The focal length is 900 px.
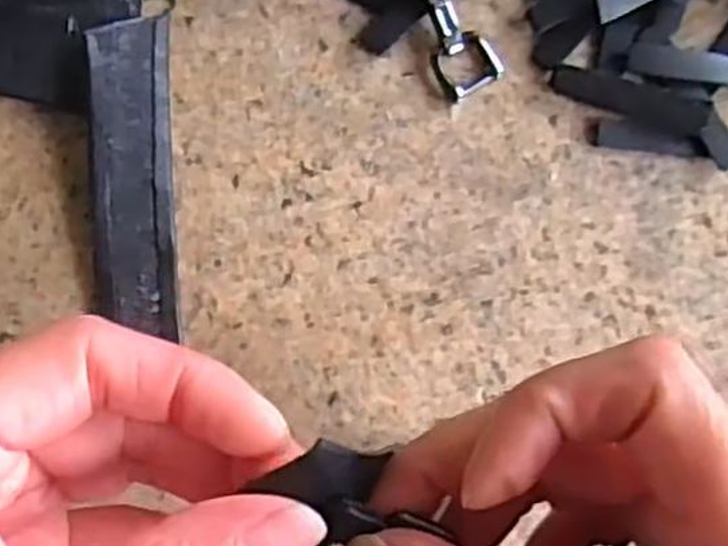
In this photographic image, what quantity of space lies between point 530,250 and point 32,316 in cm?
14.7

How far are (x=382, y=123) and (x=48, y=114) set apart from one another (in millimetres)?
97

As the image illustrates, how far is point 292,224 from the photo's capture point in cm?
26.4

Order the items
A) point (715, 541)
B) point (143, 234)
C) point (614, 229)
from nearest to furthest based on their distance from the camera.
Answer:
point (715, 541)
point (143, 234)
point (614, 229)

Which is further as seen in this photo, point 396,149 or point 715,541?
point 396,149

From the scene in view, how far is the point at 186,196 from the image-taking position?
260mm

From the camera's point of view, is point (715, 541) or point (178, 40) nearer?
point (715, 541)

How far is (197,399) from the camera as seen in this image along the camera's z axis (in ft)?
0.53

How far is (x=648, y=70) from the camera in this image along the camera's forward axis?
28.3 cm

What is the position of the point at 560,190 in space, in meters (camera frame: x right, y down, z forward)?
(0.059, -0.025, 0.278)

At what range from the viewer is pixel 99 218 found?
25.0 centimetres

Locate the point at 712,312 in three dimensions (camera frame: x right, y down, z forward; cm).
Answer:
(10.5, 1.2, 28.3)

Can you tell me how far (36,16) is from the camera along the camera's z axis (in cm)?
24.4

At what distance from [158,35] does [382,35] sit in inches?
2.60

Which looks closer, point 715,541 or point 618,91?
point 715,541

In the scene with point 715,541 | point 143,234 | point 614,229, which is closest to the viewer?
point 715,541

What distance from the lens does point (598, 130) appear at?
11.01 inches

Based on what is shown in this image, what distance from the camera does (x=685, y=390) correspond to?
0.15m

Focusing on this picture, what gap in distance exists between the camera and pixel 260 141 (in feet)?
0.87

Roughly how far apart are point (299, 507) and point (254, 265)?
11.3cm

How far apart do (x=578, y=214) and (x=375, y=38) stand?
0.08 meters

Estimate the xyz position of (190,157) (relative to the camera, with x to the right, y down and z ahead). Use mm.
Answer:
(-51, -34, 261)

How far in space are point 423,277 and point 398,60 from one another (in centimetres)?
6.5
